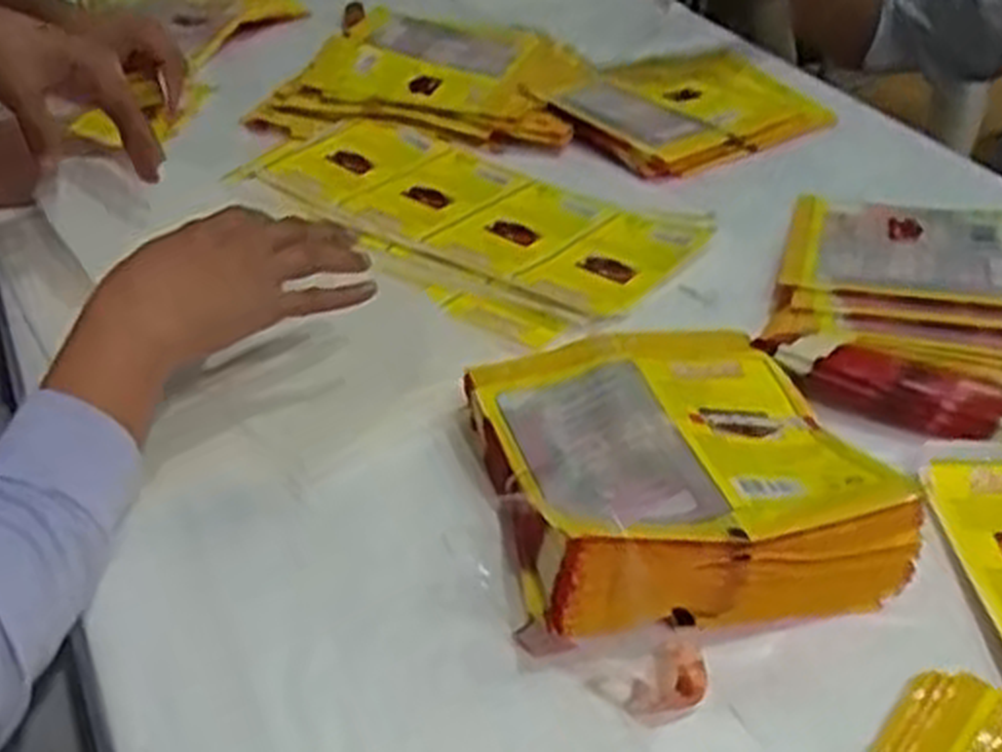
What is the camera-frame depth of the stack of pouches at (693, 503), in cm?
60.5
